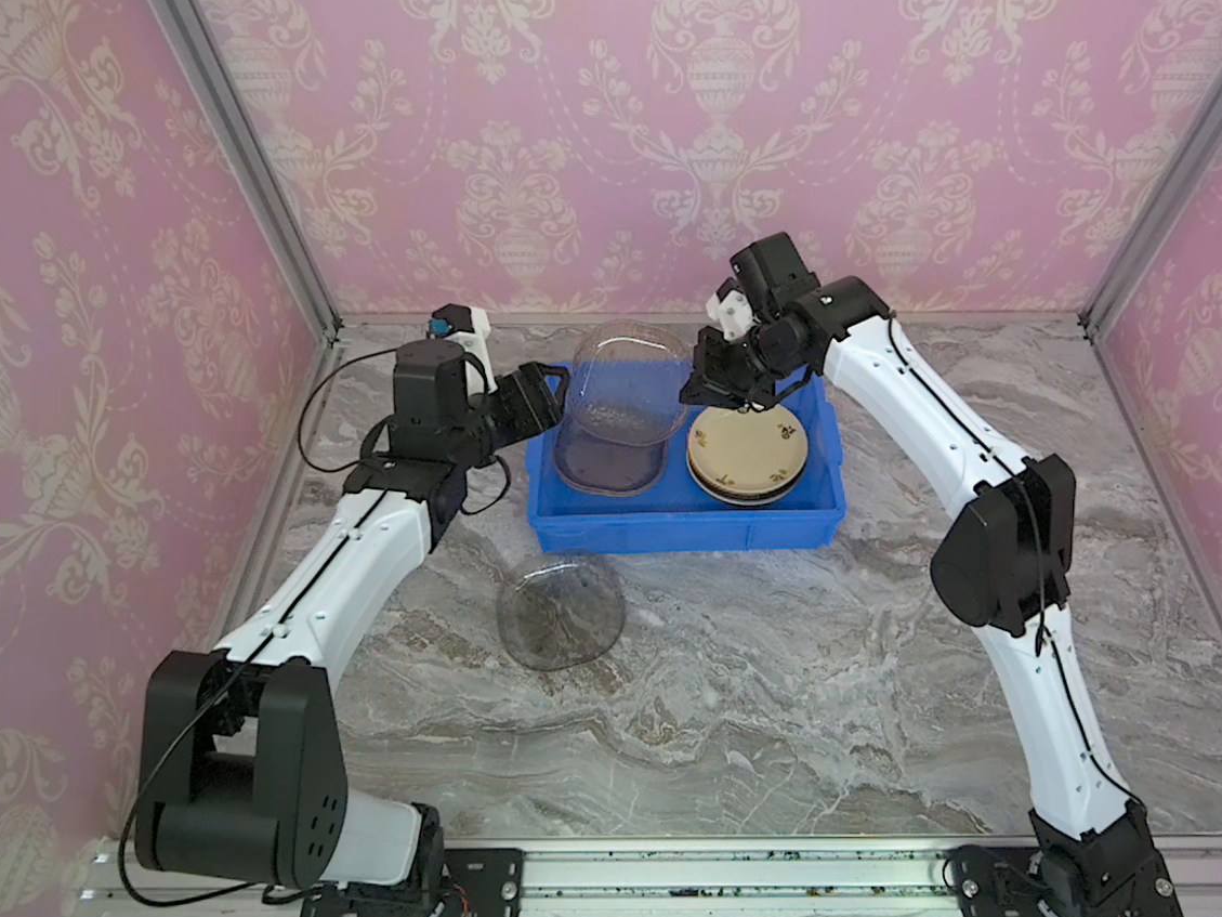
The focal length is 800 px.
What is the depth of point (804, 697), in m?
0.87
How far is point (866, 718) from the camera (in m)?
0.86
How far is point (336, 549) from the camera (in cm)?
54.2
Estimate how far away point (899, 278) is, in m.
1.21
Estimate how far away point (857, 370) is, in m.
0.67
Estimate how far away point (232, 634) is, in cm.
47.1
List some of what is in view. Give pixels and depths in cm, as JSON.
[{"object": "orange round plate", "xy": [709, 489], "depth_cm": 100.2}]
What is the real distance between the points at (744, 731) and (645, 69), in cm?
76.1
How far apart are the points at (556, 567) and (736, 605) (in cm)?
22.0
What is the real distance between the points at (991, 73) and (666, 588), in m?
0.73
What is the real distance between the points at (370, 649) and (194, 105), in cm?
67.1
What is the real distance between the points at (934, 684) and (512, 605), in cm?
48.2
